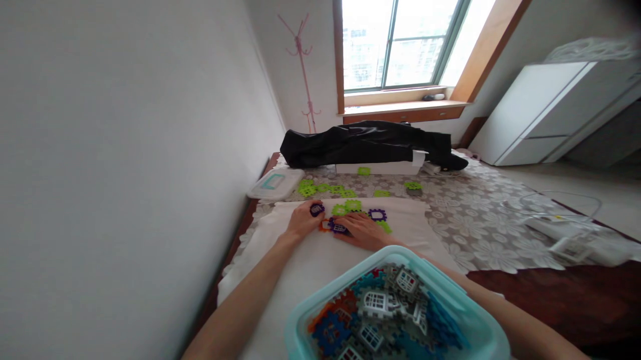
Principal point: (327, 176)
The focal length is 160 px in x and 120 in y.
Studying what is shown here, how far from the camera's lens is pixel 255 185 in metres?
0.681

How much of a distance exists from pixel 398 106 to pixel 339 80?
0.959m

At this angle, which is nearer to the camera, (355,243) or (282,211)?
(355,243)

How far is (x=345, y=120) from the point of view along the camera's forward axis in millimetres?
1865

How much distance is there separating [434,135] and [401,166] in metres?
0.192

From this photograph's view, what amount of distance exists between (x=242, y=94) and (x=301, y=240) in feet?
2.983

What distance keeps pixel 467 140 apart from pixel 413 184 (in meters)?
2.511

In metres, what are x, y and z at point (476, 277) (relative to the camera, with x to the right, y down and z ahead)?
(0.321, 0.291, 0.343)

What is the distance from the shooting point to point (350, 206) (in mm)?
524

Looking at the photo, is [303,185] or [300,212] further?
[303,185]

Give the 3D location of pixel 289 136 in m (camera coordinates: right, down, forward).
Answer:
(-0.177, -0.241, 0.713)

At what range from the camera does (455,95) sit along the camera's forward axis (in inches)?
80.56

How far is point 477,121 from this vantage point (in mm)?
2091

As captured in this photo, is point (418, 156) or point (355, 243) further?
point (418, 156)

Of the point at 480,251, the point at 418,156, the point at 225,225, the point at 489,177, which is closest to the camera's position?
the point at 480,251

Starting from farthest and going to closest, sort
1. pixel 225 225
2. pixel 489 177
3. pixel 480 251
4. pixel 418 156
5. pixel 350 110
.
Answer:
pixel 350 110, pixel 489 177, pixel 418 156, pixel 225 225, pixel 480 251

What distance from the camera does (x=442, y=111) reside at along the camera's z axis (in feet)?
6.261

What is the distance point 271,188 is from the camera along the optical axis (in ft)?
2.160

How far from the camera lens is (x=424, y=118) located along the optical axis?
1902 millimetres

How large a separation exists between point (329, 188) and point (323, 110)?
54.08 inches

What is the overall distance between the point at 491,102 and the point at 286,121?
2366mm

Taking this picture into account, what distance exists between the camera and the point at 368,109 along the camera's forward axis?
1.944 m

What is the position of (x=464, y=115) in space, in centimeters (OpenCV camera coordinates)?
(170.2, -102.7, 197.9)
